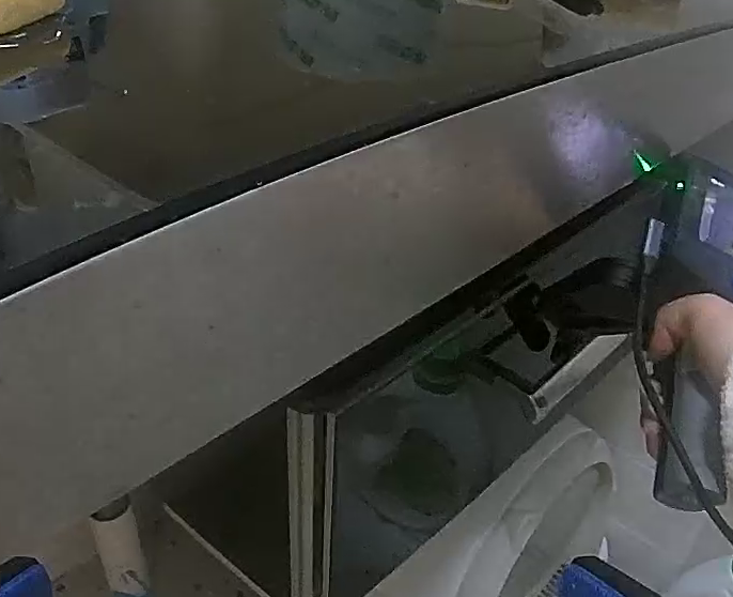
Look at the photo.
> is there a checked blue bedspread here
no
> Give a pixel on the black countertop, and its distance along the optical axis in meters.
column 309, row 82, 0.227 m
> Find the distance between pixel column 146, row 247 and the camera. Report lengths in meters.
0.159
